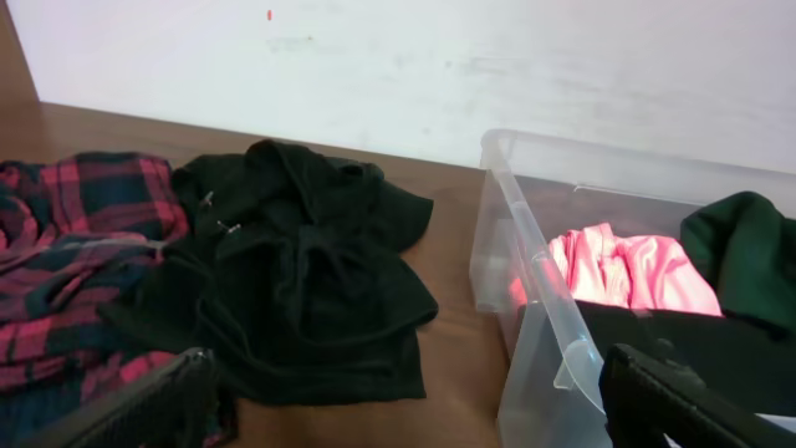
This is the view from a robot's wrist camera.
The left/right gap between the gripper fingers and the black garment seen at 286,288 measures 7.7 cm left.
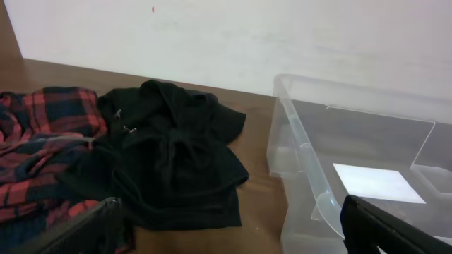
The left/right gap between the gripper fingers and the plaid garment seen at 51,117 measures 25.7 cm left.
